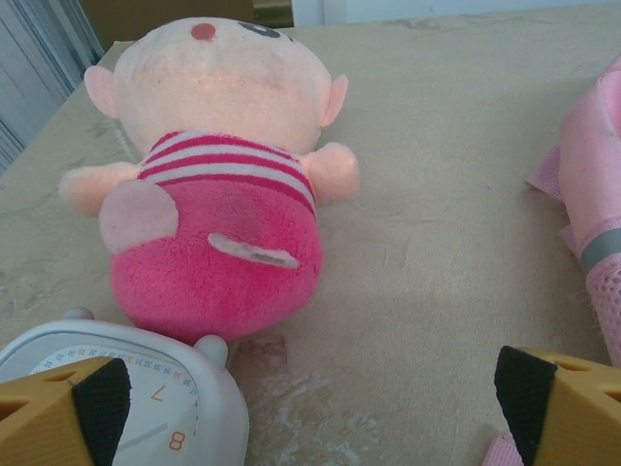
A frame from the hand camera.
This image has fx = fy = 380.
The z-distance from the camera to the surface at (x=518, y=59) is 0.308 meters.
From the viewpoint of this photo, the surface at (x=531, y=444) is 0.082 meters away.
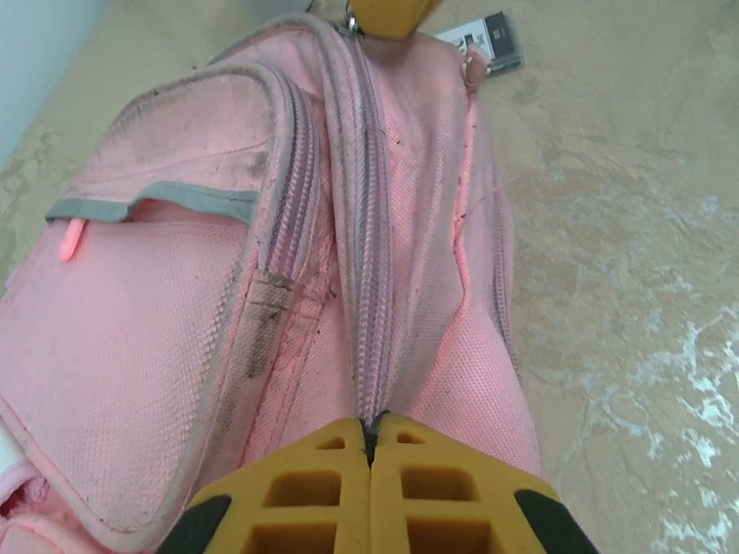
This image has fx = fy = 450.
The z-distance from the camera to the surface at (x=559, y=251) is 0.239 meters.
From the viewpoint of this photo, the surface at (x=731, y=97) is 0.244 meters away.
